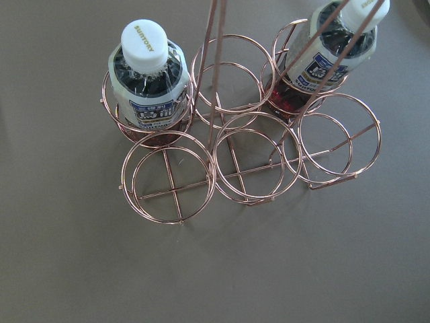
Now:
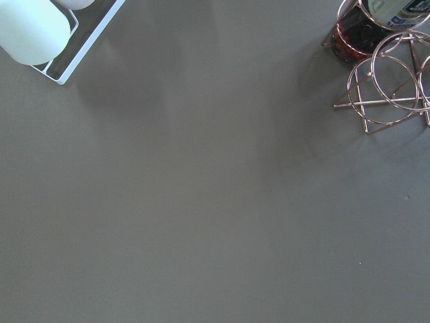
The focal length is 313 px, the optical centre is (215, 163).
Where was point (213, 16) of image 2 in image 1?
[2, 115]
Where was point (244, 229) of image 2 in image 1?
out of view
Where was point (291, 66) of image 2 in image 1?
[93, 160]
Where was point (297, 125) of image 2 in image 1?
[105, 225]
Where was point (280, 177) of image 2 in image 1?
[88, 290]
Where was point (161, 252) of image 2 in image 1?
out of view
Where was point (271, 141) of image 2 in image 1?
[75, 248]
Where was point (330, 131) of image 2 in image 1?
[142, 226]
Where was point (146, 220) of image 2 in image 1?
out of view
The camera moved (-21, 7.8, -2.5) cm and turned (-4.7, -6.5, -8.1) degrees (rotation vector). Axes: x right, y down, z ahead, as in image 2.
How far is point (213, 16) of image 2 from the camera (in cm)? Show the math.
In image 1: (2, 115)
Lens distortion: small
With the camera's turn undone = (2, 115) rotated by (4.7, 6.5, 8.1) degrees = (57, 66)
Parallax in x = 57 - 213 = -156 px
Pixels from centre = 57 - 215 = -158 px
Depth = (focal length * move right - pixels from centre * move ahead) / parallax = (313 * (-21) - (-158) * (-2.5)) / (-156) = (-6573 - 395) / (-156) = -6968 / (-156) = 44.7 cm
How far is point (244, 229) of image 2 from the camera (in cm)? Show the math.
In image 1: out of view, so can't triangulate
Depth by eye ~ 40.8 cm
